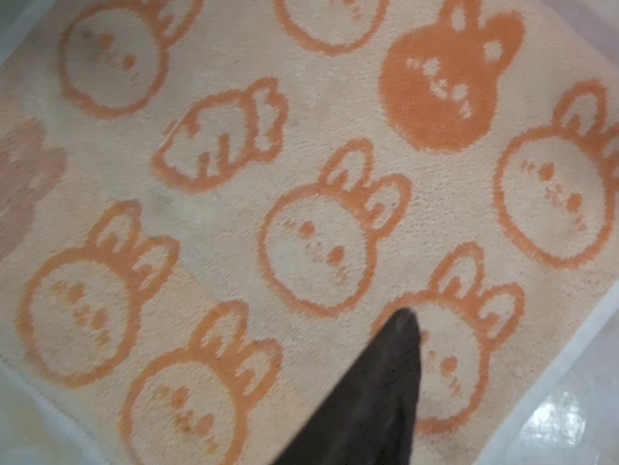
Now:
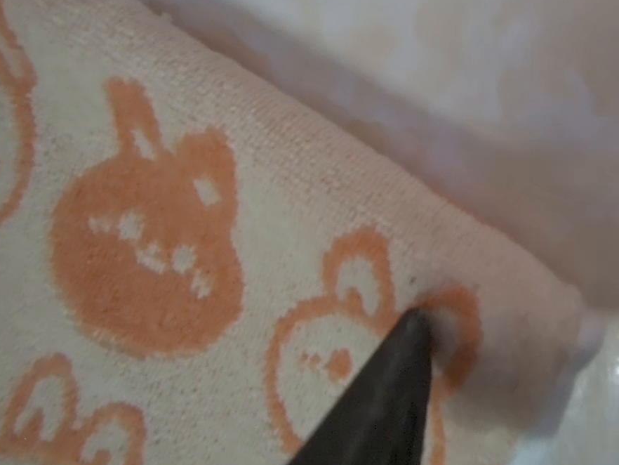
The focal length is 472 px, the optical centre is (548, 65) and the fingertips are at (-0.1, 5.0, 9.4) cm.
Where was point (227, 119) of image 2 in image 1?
[524, 7]
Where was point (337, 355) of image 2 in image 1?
[546, 165]
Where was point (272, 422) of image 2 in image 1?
[494, 203]
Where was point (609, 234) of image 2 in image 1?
out of view
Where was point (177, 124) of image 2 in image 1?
[494, 6]
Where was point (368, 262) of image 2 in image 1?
[595, 97]
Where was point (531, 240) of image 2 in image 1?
out of view
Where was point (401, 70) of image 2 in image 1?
[607, 9]
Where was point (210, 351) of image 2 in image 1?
[462, 153]
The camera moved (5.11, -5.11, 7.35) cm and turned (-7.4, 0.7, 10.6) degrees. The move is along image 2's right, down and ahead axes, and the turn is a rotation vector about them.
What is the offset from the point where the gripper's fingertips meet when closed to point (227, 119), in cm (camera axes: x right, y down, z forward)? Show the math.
Match in image 1: (524, 7)
Lens distortion: small
Without the rotation = (524, 7) rotated by (7.4, -0.7, -10.6) degrees = (501, -50)
Shift in x = 501 - 227 = 274 px
Pixels from centre = 501 - 548 = -47 px
Depth = (focal length * move right - pixels from centre * move ahead) / shift = (472 * 5.11 - (-47) * 7.35) / 274 = (2411.92 - (-345.45)) / 274 = 2757.37 / 274 = 10.1 cm
Right of the camera = (x - centre x) * depth / focal length = (227 - 548) * 10.1 / 472 = -6.9 cm
Down from the camera = (y - centre y) * depth / focal length = (119 - 65) * 10.1 / 472 = 1.2 cm
From the fingertips = (right, down, depth) - fingertips = (-6.9, 1.2, 10.1) - (-0.1, 5.0, 9.4) = (-6.8, -3.8, 0.7) cm
Would the fingertips close on that exact spot? no
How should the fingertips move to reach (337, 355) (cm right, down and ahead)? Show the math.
Match in image 1: (546, 165)
Lens distortion: small
Without the rotation = (546, 165) rotated by (7.4, -0.7, -10.6) degrees = (553, 102)
Shift in y = 102 - 355 = -253 px
Pixels from centre = 102 - 65 = 37 px
Depth = (focal length * move down - pixels from centre * move ahead) / shift = (472 * (-5.11) - 37 * 7.35) / (-253) = (-2411.92 - 271.95) / (-253) = -2683.87 / (-253) = 10.6 cm
Right of the camera ~ -4.8 cm
Down from the camera ~ 6.1 cm
From the fingertips = (right, down, depth) - fingertips = (-4.8, 6.1, 10.6) - (-0.1, 5.0, 9.4) = (-4.7, 1.1, 1.2) cm
Would the fingertips close on that exact spot? maybe
